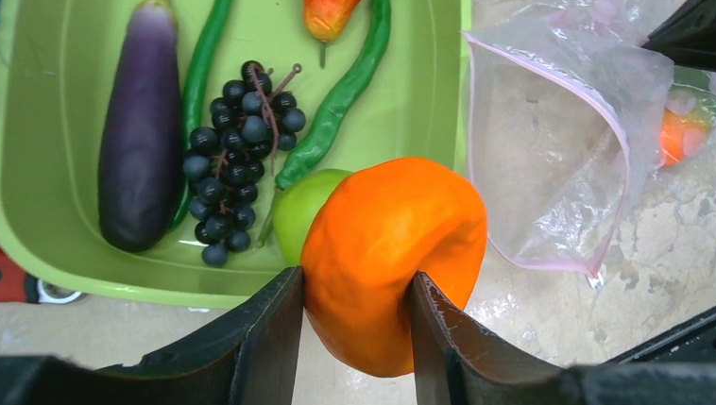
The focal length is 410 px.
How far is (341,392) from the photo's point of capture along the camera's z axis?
322 millimetres

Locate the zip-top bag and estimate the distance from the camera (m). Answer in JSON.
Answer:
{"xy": [558, 151], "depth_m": 0.381}

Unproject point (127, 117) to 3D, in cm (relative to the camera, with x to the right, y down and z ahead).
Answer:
(-15.3, -5.6, 27.7)

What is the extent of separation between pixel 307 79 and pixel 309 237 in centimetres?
22.9

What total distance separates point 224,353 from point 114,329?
28.2cm

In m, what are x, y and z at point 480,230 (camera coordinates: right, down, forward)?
(0.047, 0.011, 0.156)

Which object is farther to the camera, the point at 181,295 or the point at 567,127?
the point at 567,127

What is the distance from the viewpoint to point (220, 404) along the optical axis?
62 millimetres

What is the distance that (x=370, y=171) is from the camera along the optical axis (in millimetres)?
151

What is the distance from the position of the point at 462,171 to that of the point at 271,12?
212 millimetres

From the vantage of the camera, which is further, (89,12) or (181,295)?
(89,12)

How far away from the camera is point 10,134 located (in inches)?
9.28

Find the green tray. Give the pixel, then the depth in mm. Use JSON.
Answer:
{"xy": [58, 255], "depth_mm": 239}

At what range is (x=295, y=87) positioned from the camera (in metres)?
0.342

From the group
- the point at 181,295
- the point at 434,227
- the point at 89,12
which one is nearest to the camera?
the point at 434,227

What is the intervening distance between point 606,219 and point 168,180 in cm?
38.4

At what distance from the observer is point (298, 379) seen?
0.319 m

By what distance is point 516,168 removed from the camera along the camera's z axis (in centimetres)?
37.1

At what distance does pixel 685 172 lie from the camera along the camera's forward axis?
1.331 ft

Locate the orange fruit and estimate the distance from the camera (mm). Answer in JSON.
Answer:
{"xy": [398, 236], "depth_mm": 128}
